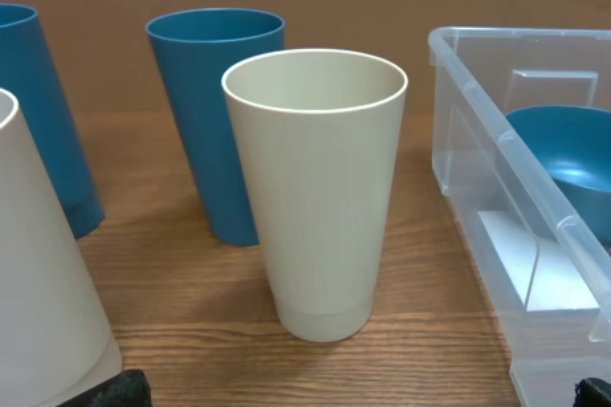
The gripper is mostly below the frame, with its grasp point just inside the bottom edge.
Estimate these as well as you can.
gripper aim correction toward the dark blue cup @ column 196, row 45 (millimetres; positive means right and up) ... [-100, 64]
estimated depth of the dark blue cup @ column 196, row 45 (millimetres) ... 253
